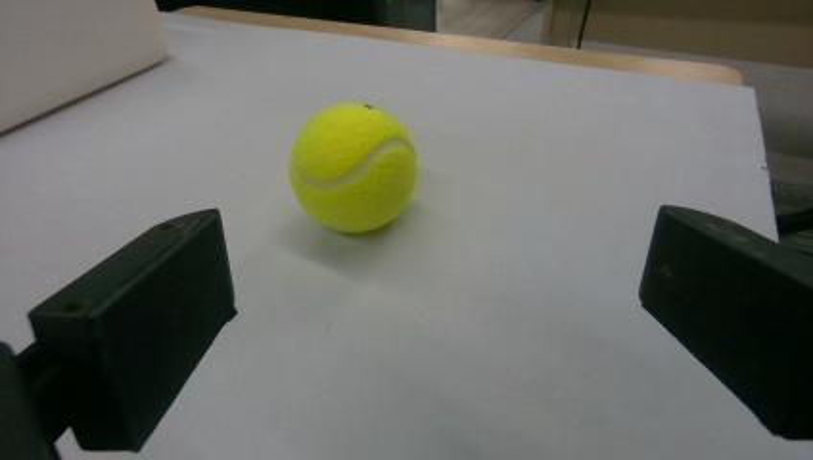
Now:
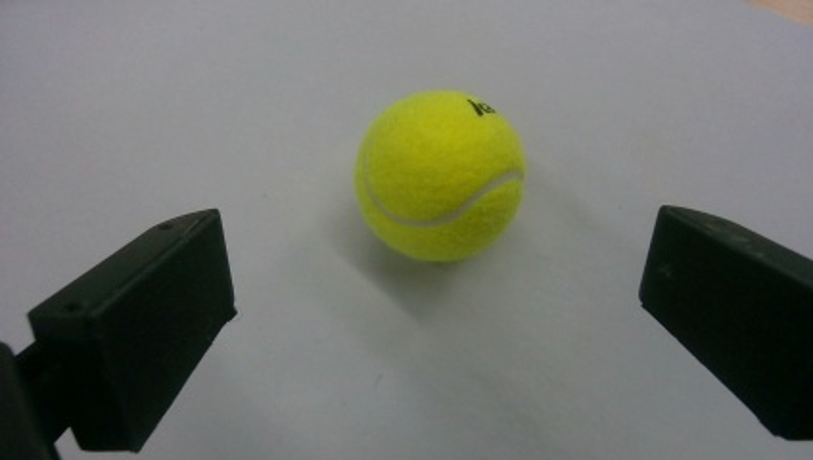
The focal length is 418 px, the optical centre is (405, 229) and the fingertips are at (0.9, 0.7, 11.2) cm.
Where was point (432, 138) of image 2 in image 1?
[336, 120]
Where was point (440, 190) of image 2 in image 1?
[347, 150]
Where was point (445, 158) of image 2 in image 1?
[347, 129]
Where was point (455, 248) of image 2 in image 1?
[370, 199]
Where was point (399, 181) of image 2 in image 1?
[318, 152]
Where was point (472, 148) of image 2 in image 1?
[365, 122]
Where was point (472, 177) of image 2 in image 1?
[368, 139]
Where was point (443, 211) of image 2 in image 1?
[353, 166]
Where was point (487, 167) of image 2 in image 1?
[379, 133]
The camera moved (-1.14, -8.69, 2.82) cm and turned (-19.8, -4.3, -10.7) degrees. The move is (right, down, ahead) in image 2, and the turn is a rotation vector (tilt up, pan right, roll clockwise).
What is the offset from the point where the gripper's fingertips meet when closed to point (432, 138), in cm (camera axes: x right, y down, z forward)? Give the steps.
Match in image 1: (336, 120)
Lens distortion: small
Corrected for the turn = (336, 120) rotated by (19.8, 4.3, 10.7) degrees = (399, -65)
Disparity in y = -65 - 138 = -203 px
Pixels from centre = -65 - 229 = -294 px
Depth = (focal length * move down - pixels from centre * move ahead) / disparity = (418 * (-8.69) - (-294) * 2.82) / (-203) = (-3632.42 - (-829.08)) / (-203) = -2803.34 / (-203) = 13.8 cm
Right of the camera = (x - centre x) * depth / focal length = (432 - 405) * 13.8 / 418 = 0.9 cm
Down from the camera = (y - centre y) * depth / focal length = (138 - 229) * 13.8 / 418 = -3.0 cm
From the fingertips = (right, down, depth) - fingertips = (0.9, -3.0, 13.8) - (0.9, 0.7, 11.2) = (0.0, -3.7, 2.6) cm
If I closed now, would that point be between the fingertips? no
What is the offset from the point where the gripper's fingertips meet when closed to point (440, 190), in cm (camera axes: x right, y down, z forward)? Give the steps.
Match in image 1: (347, 150)
Lens distortion: small
Corrected for the turn = (347, 150) rotated by (19.8, 4.3, 10.7) degrees = (405, -24)
Disparity in y = -24 - 190 = -214 px
Pixels from centre = -24 - 229 = -253 px
Depth = (focal length * move down - pixels from centre * move ahead) / disparity = (418 * (-8.69) - (-253) * 2.82) / (-214) = (-3632.42 - (-713.46)) / (-214) = -2918.96 / (-214) = 13.6 cm
Right of the camera = (x - centre x) * depth / focal length = (440 - 405) * 13.6 / 418 = 1.1 cm
Down from the camera = (y - centre y) * depth / focal length = (190 - 229) * 13.6 / 418 = -1.3 cm
From the fingertips = (right, down, depth) - fingertips = (1.1, -1.3, 13.6) - (0.9, 0.7, 11.2) = (0.2, -2.0, 2.4) cm
If I closed now, would that point be between the fingertips? no
